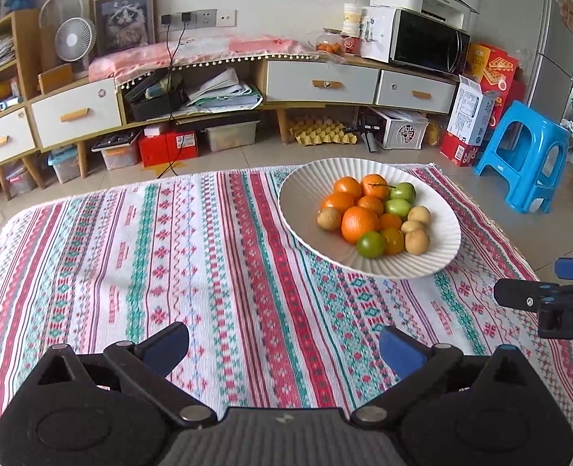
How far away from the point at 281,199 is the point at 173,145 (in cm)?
92.2

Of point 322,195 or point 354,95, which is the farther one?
point 354,95

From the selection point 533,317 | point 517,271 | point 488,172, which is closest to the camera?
point 533,317

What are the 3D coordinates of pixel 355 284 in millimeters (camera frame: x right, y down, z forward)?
(69, 51, 289)

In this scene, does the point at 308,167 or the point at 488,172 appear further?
the point at 488,172

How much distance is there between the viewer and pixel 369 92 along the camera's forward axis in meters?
1.148

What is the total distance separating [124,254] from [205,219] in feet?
0.335

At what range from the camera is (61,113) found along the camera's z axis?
31.85 inches

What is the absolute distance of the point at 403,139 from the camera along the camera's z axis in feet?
4.330

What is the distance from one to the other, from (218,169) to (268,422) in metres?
1.097

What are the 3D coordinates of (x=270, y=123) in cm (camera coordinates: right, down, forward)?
(-7.2, -50.2, 130.2)

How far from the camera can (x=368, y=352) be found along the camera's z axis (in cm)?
23.3

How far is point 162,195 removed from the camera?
37.8cm

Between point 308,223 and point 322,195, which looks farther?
point 322,195

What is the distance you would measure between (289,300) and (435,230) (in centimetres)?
18.9

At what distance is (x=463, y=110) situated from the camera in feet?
3.880

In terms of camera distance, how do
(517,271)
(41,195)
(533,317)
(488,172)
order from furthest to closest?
1. (488,172)
2. (41,195)
3. (517,271)
4. (533,317)

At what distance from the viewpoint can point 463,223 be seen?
0.376 m

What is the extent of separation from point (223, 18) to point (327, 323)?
51.90 inches

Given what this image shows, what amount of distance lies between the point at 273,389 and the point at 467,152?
4.895 ft

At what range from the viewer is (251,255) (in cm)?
30.6

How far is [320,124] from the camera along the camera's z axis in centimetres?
136.8

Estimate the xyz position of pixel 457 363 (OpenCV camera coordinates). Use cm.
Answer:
(5.5, 4.0, 7.6)
